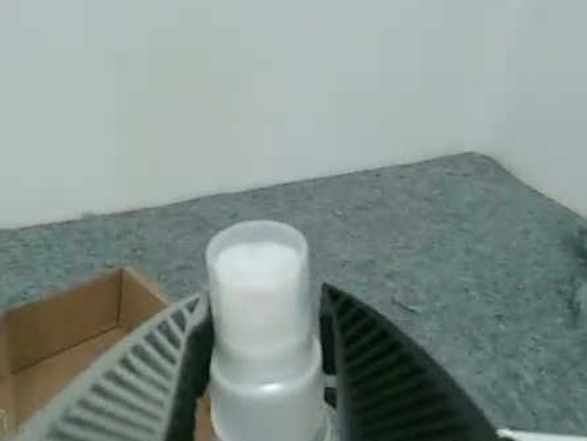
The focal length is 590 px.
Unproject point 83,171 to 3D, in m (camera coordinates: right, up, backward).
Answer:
(-0.182, 0.042, -0.513)

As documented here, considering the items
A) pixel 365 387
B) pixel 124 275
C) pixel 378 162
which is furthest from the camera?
pixel 378 162

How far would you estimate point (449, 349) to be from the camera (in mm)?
461

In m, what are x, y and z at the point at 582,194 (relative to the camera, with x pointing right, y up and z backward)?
(0.350, 0.032, -0.722)

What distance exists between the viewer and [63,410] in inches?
3.44

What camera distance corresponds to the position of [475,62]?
0.75 m

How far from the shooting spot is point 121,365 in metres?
0.10

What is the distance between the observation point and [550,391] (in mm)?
441

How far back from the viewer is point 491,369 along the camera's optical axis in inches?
17.73

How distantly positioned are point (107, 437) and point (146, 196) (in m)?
0.50

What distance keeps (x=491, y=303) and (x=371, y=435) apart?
470mm

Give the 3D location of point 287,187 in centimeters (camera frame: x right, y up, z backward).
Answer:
(-0.7, 3.6, -64.8)

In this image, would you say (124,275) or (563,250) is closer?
(124,275)

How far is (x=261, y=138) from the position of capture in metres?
0.61

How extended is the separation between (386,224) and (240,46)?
0.758 feet

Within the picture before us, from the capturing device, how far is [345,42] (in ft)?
1.99

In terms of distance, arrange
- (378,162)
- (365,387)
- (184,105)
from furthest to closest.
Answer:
1. (378,162)
2. (184,105)
3. (365,387)

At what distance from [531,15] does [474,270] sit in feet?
1.18

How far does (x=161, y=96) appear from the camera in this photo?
51.7 cm

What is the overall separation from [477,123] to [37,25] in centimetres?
58.6

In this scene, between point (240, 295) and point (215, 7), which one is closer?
point (240, 295)

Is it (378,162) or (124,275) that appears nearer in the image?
(124,275)

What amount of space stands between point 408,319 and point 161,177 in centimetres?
26.2
